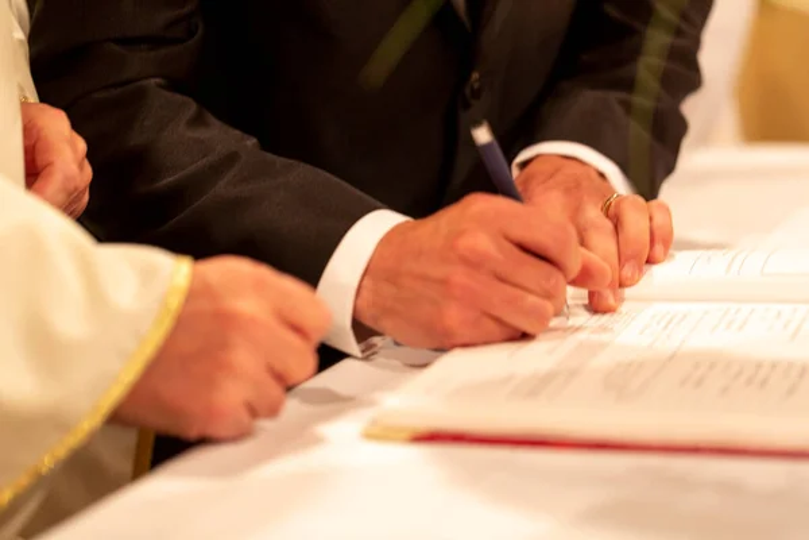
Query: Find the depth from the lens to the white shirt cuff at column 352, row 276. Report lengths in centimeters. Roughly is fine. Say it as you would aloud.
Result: Eighty-seven centimetres.
